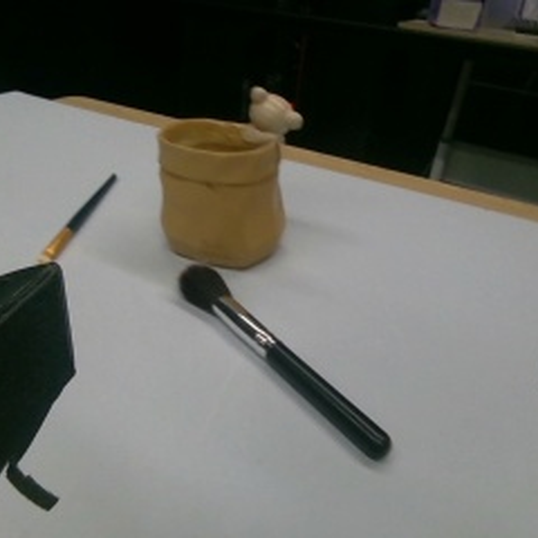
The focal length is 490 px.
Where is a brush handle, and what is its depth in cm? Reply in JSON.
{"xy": [359, 429], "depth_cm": 20.2}
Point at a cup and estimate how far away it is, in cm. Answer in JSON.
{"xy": [220, 211], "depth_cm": 29.6}
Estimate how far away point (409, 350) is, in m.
0.263
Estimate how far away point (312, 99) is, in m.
1.928
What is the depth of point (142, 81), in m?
1.574
